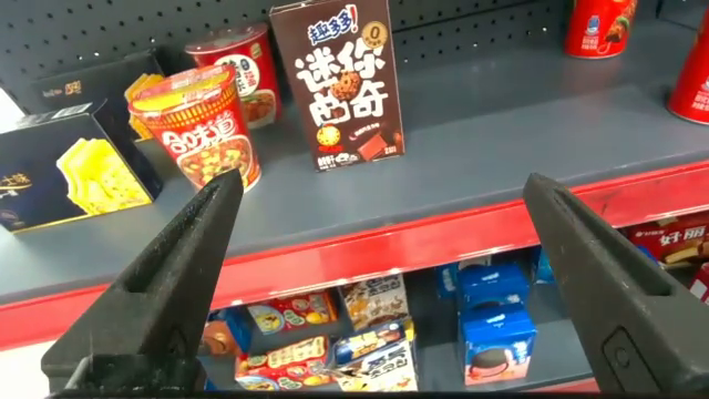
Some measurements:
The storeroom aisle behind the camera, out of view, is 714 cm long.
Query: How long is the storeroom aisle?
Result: 714 cm
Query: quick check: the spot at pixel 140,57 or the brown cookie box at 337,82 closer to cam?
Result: The brown cookie box at 337,82.
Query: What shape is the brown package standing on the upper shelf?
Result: A rectangular box
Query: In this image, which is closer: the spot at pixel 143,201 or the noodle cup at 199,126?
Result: The noodle cup at 199,126.
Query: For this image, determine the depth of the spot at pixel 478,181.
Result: About 12 in.
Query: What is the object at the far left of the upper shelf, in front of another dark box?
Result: It is a dark box with a picture of yellow crackers or biscuits on it.
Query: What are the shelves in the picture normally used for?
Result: Holding or displaying goods
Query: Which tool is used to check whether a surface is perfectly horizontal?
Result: A spirit level
